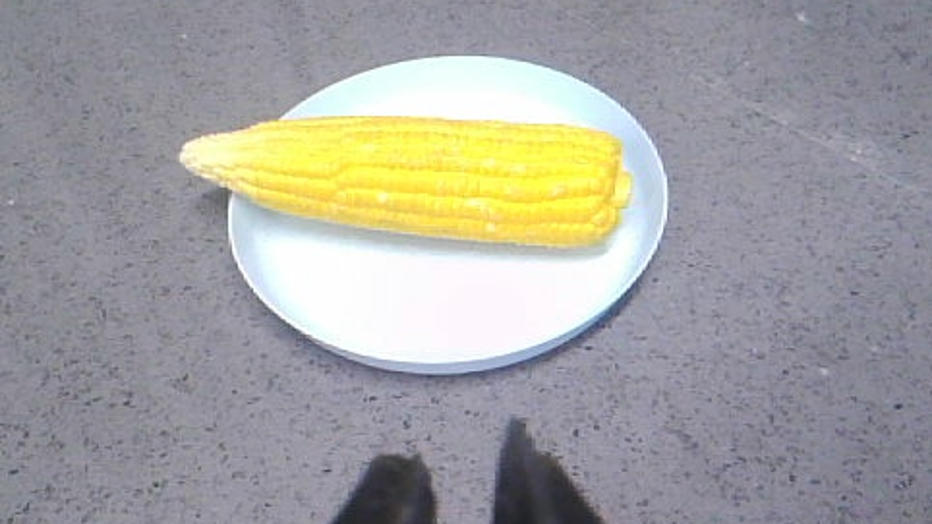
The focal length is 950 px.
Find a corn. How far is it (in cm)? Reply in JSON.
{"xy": [418, 174], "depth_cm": 36.7}
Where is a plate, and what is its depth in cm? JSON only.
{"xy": [393, 300], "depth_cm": 38.0}
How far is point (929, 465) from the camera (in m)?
0.324
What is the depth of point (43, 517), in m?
0.333
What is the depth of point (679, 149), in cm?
43.5
